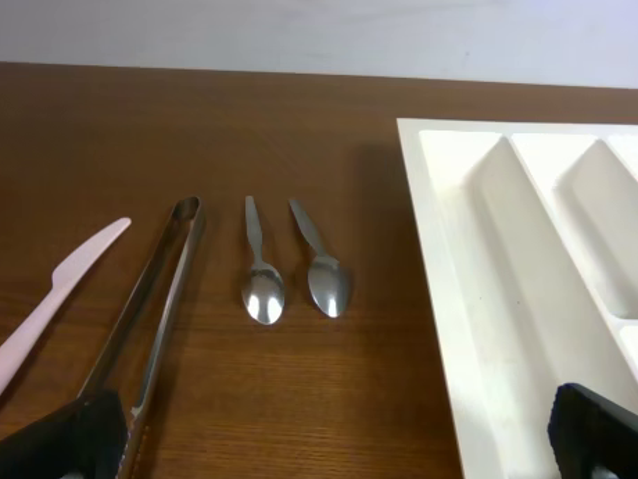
Suppose I mirror this picture across its horizontal axis. Would the tray @ (569, 304) then appear on the left or right?
Answer: right
If the wrist turned the camera away from the tray @ (569, 304), would it be turning left or right?
Answer: left
